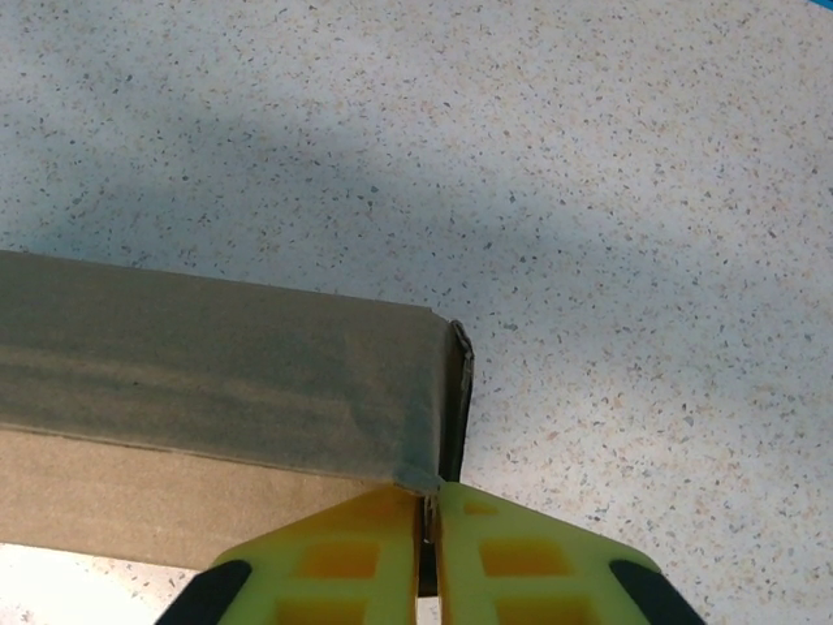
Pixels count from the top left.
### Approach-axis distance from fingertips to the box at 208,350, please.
1.3 centimetres

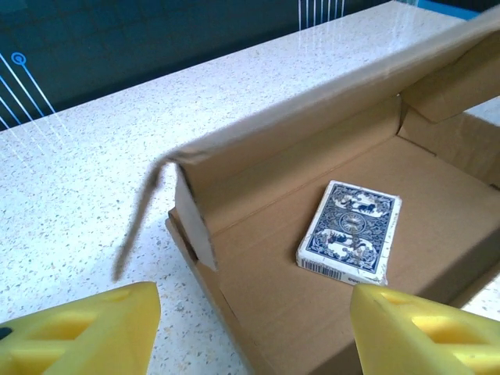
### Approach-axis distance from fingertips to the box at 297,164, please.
21.1 centimetres

